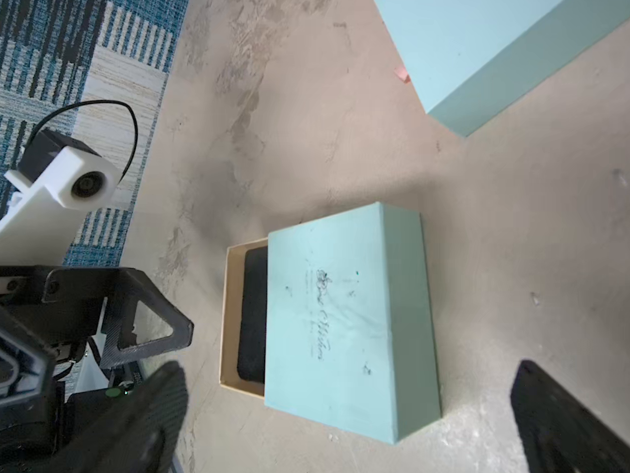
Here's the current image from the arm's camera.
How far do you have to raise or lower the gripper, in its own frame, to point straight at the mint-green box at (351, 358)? down by 1.9in
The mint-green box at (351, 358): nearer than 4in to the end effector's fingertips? yep
